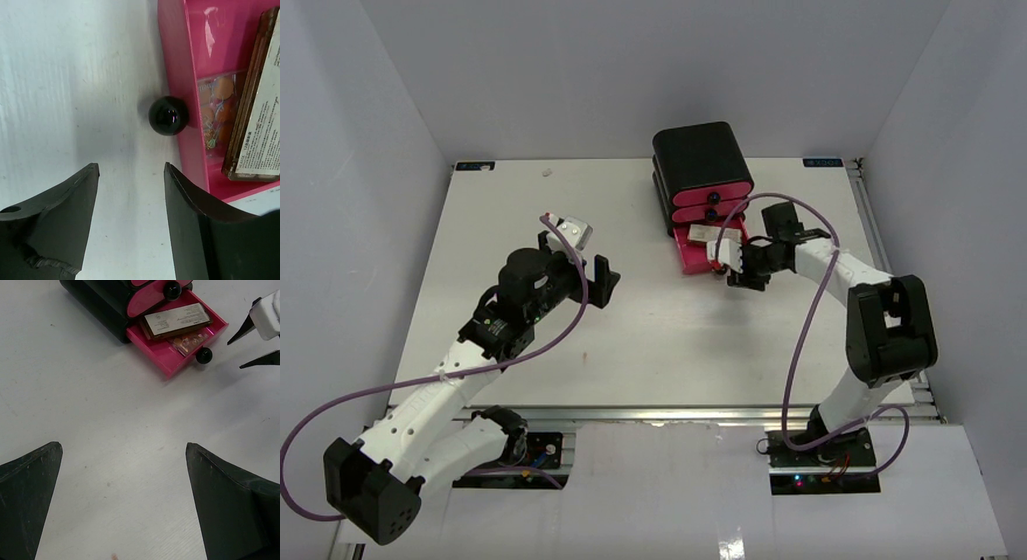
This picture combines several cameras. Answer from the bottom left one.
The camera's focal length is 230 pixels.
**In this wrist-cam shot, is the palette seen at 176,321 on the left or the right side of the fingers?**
right

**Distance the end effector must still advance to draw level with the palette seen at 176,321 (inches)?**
13.1 in

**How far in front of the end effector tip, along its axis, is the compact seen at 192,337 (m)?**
0.337 m

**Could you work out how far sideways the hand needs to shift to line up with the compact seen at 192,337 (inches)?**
right by 5.0 in

